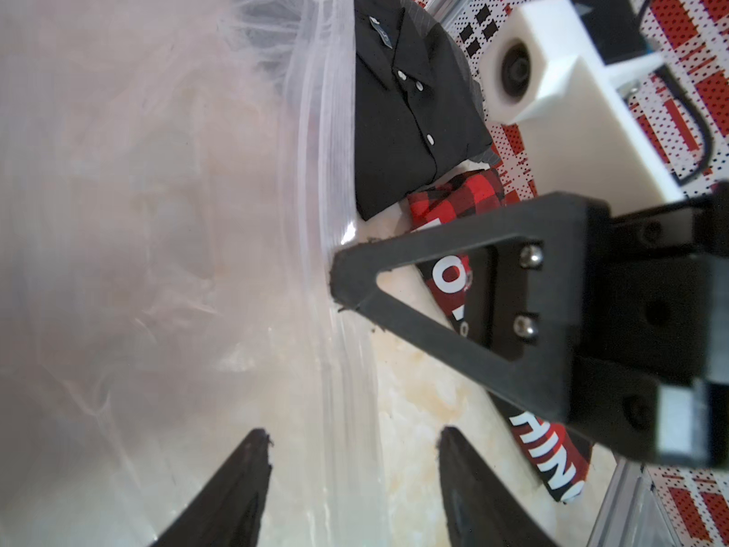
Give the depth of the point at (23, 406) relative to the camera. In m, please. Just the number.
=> 0.130
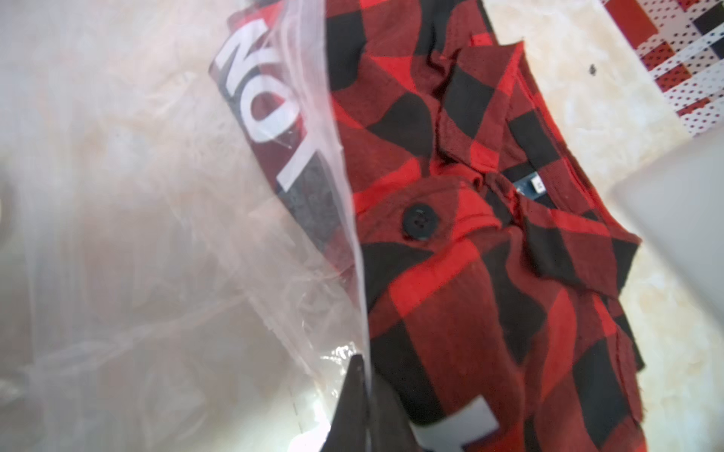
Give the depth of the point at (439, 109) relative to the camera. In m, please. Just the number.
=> 0.161
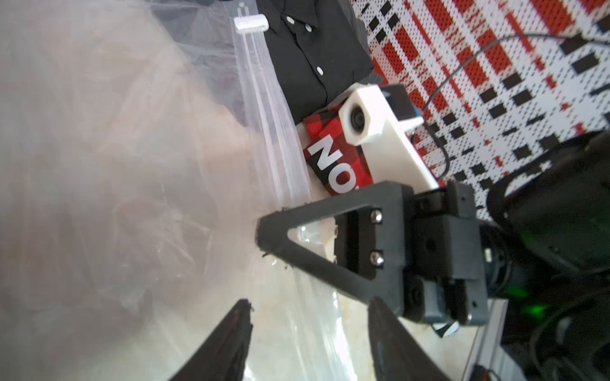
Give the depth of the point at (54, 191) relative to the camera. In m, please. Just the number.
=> 0.146
